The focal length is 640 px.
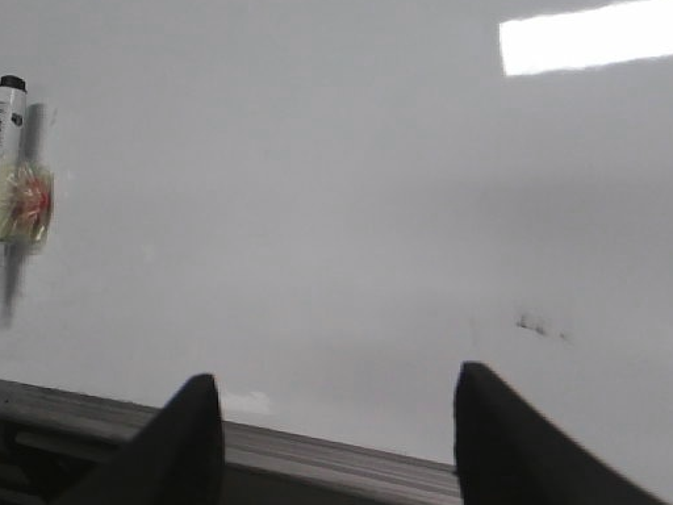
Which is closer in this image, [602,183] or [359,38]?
[602,183]

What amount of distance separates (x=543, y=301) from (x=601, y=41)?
107mm

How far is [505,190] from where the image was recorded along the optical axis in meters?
0.266

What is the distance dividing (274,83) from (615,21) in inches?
6.10

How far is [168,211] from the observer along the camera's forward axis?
0.335 meters

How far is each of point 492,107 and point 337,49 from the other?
0.082 metres

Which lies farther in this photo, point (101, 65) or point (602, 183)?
point (101, 65)

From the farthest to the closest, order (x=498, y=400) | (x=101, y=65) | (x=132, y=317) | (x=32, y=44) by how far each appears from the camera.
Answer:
(x=32, y=44) → (x=101, y=65) → (x=132, y=317) → (x=498, y=400)

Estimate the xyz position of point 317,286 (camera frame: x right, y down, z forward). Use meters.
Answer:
(-0.009, 0.015, 0.296)

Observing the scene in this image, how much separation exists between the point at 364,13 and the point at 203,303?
0.160 metres

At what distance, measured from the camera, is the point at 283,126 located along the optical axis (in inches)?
12.31

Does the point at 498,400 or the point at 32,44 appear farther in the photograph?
the point at 32,44

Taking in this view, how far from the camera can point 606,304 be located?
0.808ft

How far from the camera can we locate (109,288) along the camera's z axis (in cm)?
34.5

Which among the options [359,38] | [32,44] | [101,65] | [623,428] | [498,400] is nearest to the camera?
[498,400]

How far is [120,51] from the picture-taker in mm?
360

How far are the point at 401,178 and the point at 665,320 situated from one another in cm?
11.8

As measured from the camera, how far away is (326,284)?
0.294 m

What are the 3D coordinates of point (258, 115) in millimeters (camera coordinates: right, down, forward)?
(-39, -68, 319)

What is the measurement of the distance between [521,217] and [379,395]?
0.314ft

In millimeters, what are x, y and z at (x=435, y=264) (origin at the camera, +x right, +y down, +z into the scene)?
(42, 5, 274)

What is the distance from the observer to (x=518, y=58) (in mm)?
270

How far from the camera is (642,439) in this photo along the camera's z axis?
23.6 cm
